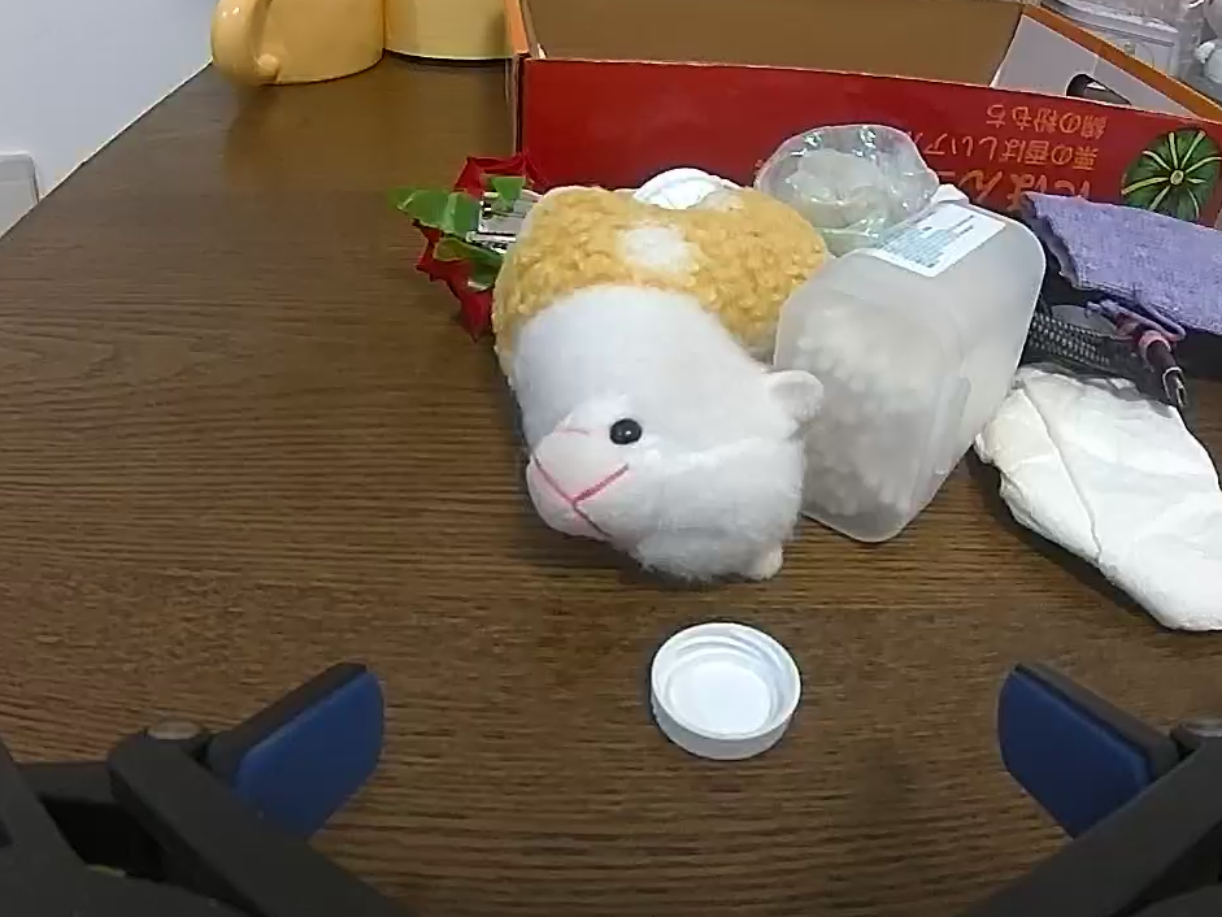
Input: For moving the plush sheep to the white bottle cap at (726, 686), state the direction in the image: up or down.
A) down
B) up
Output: A
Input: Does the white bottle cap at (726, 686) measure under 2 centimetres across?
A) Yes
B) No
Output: B
